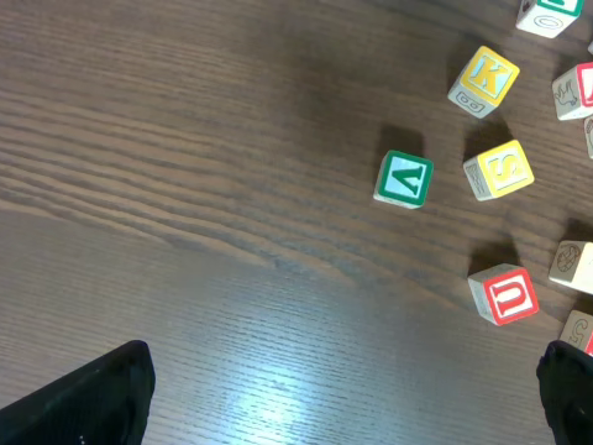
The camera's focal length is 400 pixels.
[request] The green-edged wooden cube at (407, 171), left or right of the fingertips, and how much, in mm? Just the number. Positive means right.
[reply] 41
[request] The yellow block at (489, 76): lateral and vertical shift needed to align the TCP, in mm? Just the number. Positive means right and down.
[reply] [96, -44]
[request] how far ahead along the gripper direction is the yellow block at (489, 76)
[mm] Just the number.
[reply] 206
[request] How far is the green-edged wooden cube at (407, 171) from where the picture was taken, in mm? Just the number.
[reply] 257
